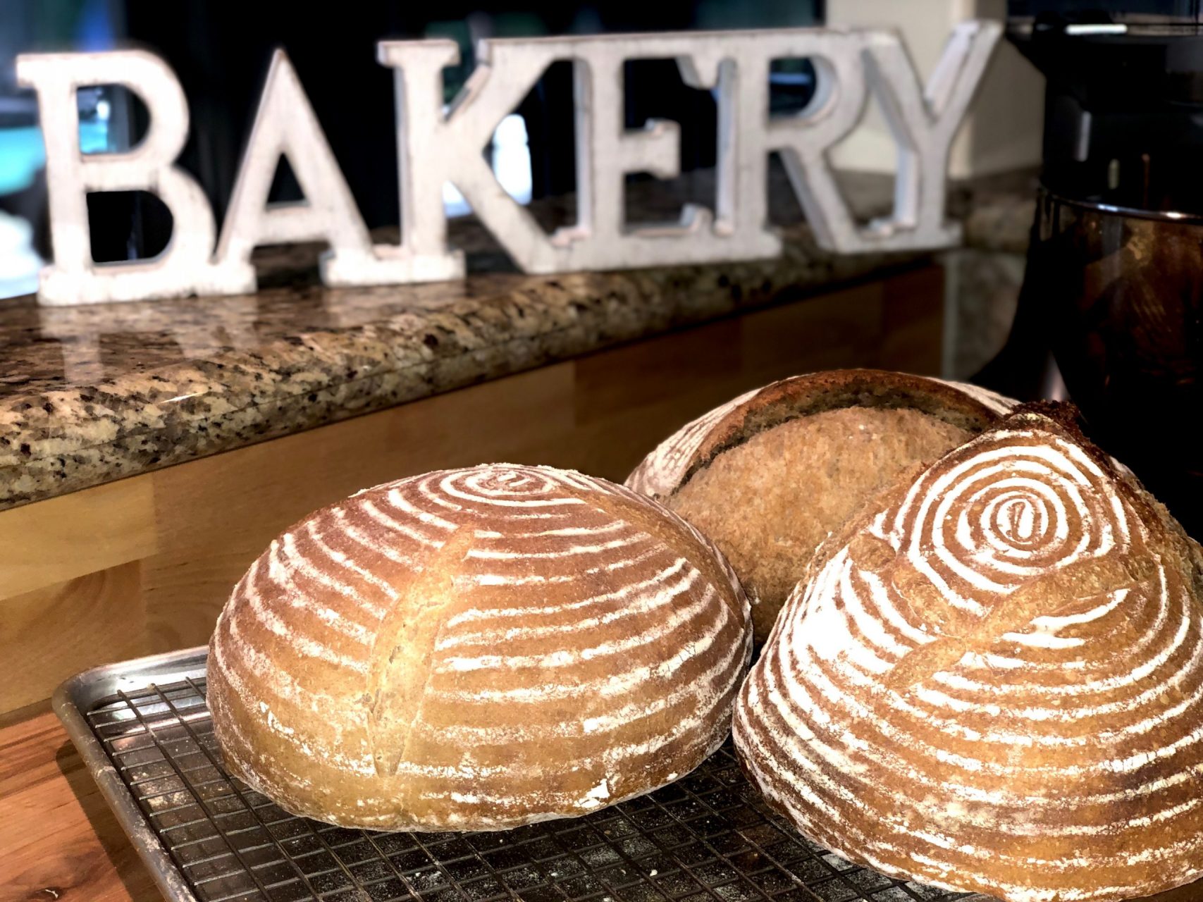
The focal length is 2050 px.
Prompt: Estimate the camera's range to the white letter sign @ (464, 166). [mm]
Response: 1148 millimetres

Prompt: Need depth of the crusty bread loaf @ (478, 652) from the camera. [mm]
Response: 765 millimetres

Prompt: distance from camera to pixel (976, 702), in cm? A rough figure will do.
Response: 73 centimetres

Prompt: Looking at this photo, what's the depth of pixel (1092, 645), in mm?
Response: 735 millimetres

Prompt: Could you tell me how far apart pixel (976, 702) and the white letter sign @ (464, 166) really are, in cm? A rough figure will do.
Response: 53 centimetres

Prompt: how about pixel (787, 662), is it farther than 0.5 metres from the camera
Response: yes

